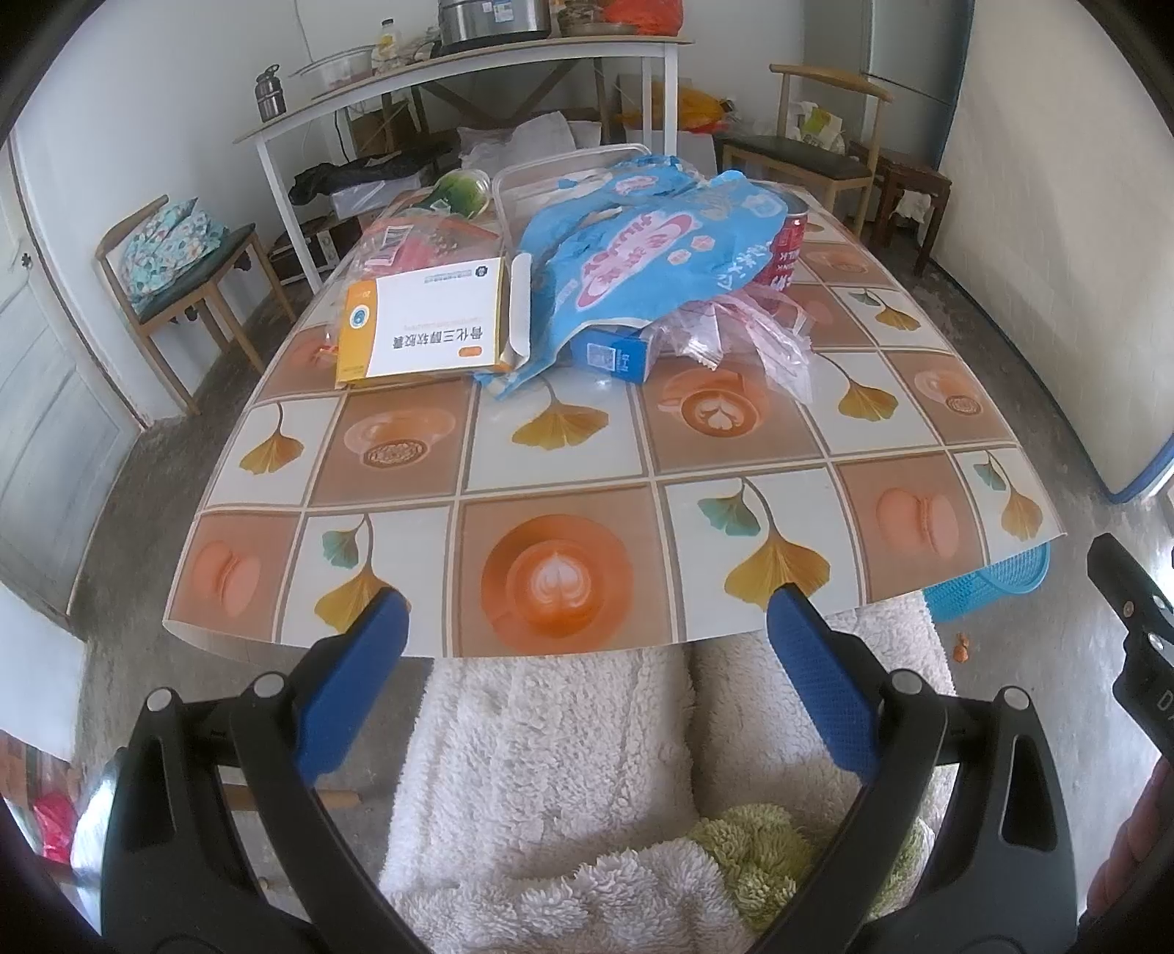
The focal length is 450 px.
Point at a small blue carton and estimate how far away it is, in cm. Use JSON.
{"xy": [613, 353], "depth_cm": 25.4}
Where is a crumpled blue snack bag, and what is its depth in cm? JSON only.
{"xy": [646, 250], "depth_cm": 22.2}
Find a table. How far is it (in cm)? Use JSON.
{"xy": [470, 470], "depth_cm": 23.5}
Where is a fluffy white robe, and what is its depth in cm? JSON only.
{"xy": [558, 771], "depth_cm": 19.2}
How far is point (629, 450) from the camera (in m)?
0.237
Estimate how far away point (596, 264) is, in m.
0.236
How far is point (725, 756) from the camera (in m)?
0.203
